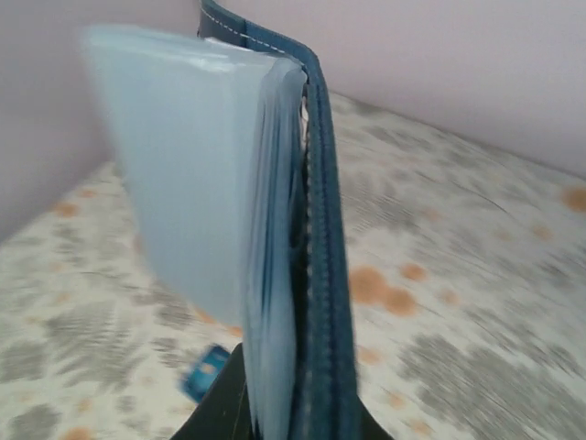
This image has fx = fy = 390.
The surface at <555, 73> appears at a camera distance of 41 centimetres.
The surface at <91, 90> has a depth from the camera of 62 centimetres.
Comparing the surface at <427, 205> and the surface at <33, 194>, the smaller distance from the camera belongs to the surface at <427, 205>.
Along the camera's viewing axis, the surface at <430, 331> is 39 centimetres out.
